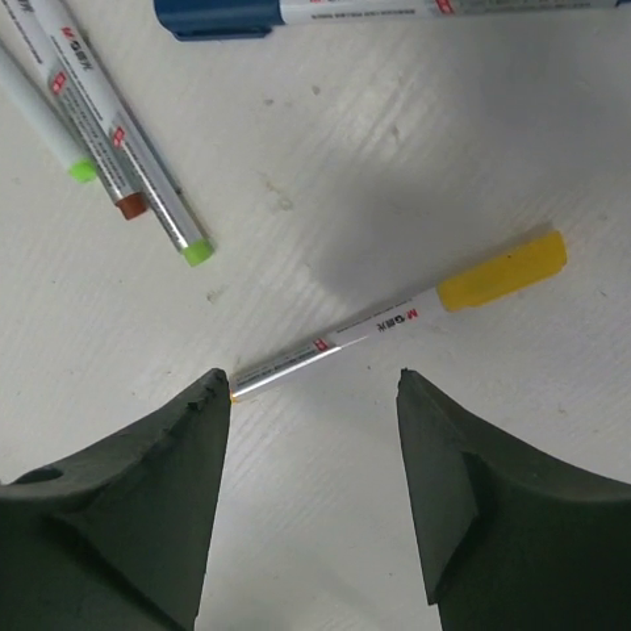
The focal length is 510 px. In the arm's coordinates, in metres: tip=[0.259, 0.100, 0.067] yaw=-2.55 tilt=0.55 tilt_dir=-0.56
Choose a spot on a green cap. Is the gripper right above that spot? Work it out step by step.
Green cap: at (201, 249)
Where the gripper would land: (347, 317)
Gap right in the picture ≈ -0.055 m
Gap up in the picture ≈ 0.025 m
Picture right, in the arm's axes = (cos(yaw), sin(yaw)) = (cos(-2.55), sin(-2.55)) = (-0.830, -0.558)
Picture up, in the arm's axes = (-sin(yaw), cos(yaw)) = (0.558, -0.830)
Move = gap right × picture right + gap up × picture up = -0.055 × (-0.830, -0.558) + 0.025 × (0.558, -0.830) = (0.060, 0.010) m
New position = tip + move = (0.259, 0.100) + (0.060, 0.010) = (0.319, 0.110) m
Distance to move = √(0.060² + 0.010²) = 0.061 m
Lined up (within 0.02 m)? 0.061 ≥ 0.02, so no
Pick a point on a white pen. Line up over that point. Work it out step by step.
White pen: at (32, 104)
Where the gripper would land: (347, 317)
Gap right in the picture ≈ -0.118 m
Gap up in the picture ≈ 0.076 m
Picture right, in the arm's axes = (cos(yaw), sin(yaw)) = (cos(-2.55), sin(-2.55)) = (-0.830, -0.558)
Picture up, in the arm's axes = (-sin(yaw), cos(yaw)) = (0.558, -0.830)
Move = gap right × picture right + gap up × picture up = -0.118 × (-0.830, -0.558) + 0.076 × (0.558, -0.830) = (0.140, 0.003) m
New position = tip + move = (0.259, 0.100) + (0.140, 0.003) = (0.399, 0.103) m
Distance to move = √(0.140² + 0.003²) = 0.140 m
Lined up before the move (within 0.02 m)? 0.140 ≥ 0.02, so no
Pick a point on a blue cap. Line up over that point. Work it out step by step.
Blue cap: at (192, 20)
Where the gripper would land: (347, 317)
Gap right in the picture ≈ -0.049 m
Gap up in the picture ≈ 0.099 m
Picture right, in the arm's axes = (cos(yaw), sin(yaw)) = (cos(-2.55), sin(-2.55)) = (-0.830, -0.558)
Picture up, in the arm's axes = (-sin(yaw), cos(yaw)) = (0.558, -0.830)
Move = gap right × picture right + gap up × picture up = -0.049 × (-0.830, -0.558) + 0.099 × (0.558, -0.830) = (0.096, -0.055) m
New position = tip + move = (0.259, 0.100) + (0.096, -0.055) = (0.355, 0.045) m
Distance to move = √(0.096² + (-0.055)²) = 0.111 m
Lined up before the move (within 0.02 m)? 0.111 ≥ 0.02, so no
